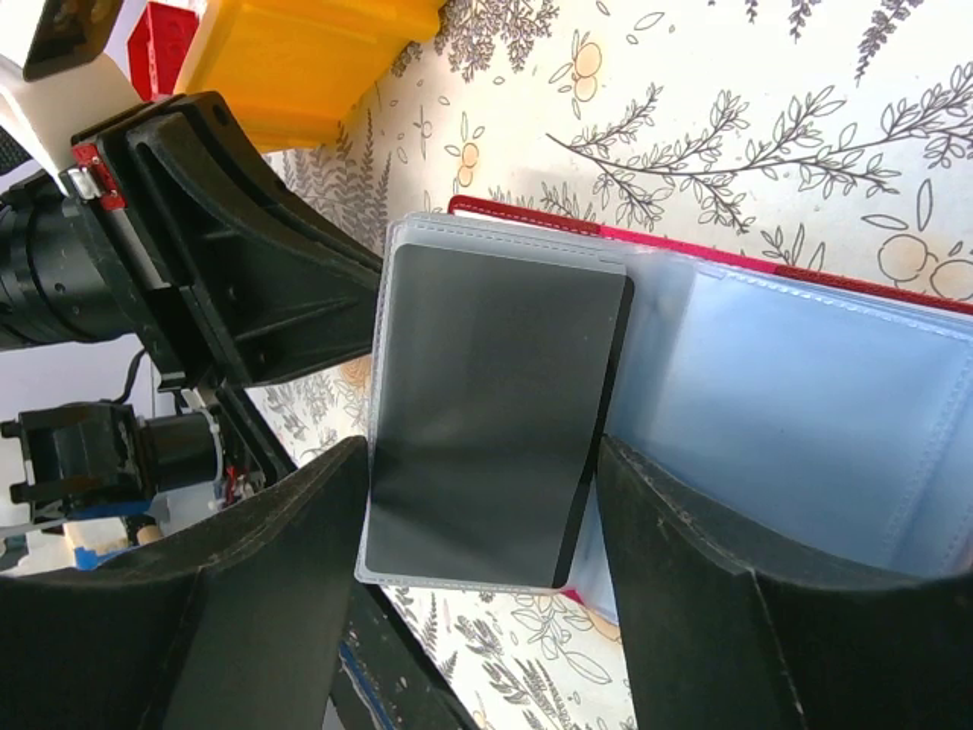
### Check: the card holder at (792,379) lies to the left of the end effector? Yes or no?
No

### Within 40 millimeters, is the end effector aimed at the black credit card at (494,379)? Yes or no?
Yes

